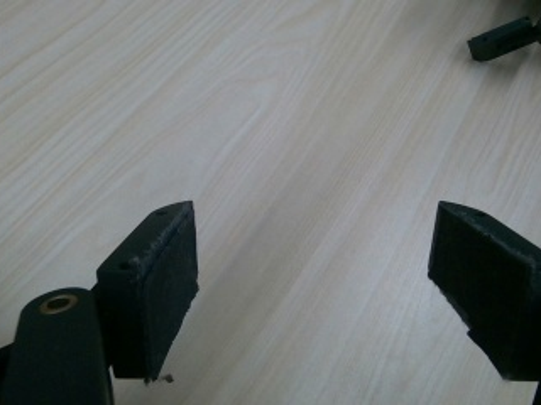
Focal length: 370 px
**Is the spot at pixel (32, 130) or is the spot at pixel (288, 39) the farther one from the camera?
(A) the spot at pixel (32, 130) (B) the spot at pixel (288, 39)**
B

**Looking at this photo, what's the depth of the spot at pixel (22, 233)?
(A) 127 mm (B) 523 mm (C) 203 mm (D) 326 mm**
C

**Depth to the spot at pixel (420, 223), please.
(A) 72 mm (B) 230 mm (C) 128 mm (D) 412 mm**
B

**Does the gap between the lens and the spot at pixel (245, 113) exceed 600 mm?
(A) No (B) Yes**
A

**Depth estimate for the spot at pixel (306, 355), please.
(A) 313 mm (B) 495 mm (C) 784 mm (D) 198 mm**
D

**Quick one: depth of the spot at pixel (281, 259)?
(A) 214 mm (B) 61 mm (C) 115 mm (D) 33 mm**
A

